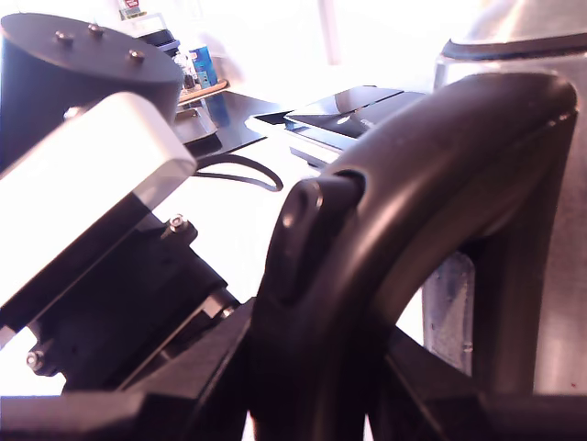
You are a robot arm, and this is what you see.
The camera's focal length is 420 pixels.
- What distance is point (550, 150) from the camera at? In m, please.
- 0.085 m
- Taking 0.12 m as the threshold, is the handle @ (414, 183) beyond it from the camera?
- no
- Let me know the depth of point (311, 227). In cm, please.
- 7.8 cm
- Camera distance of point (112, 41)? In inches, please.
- 6.5 in
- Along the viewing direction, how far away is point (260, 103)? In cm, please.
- 105.7 cm
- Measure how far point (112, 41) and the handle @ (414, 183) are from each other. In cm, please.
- 14.3 cm
